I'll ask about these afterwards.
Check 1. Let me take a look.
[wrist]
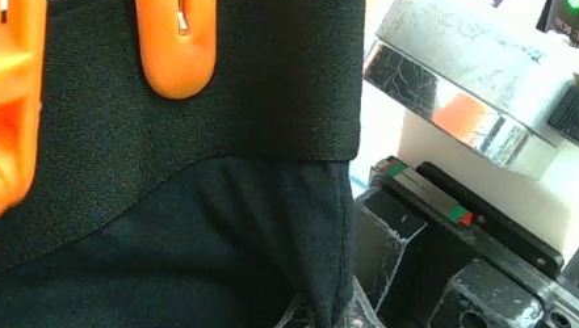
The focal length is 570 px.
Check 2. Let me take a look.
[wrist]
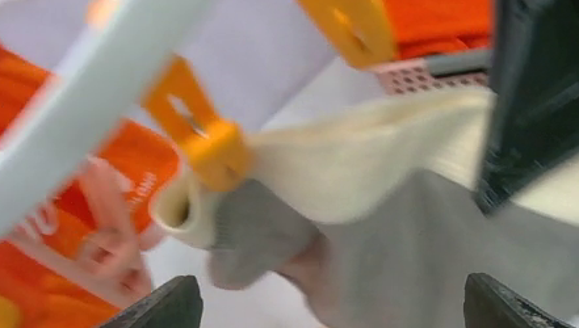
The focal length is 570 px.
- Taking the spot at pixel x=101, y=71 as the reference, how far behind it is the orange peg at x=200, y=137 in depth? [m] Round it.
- 0.05 m
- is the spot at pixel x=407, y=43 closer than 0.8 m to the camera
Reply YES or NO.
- YES
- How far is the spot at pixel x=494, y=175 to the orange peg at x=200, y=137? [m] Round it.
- 0.12 m
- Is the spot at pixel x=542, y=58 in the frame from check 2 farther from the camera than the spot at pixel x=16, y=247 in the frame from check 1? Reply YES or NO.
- YES
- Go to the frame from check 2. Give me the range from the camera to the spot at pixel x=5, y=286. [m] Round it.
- 0.25 m
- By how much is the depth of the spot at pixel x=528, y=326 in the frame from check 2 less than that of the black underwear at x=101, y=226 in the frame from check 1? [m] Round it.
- 0.04 m
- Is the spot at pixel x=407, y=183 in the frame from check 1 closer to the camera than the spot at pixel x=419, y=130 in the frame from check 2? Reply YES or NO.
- YES
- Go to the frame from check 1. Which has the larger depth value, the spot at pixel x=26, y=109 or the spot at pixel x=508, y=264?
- the spot at pixel x=508, y=264
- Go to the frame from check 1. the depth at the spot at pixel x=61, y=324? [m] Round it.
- 0.14 m
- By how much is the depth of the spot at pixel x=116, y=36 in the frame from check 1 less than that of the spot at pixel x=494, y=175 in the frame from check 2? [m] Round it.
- 0.10 m
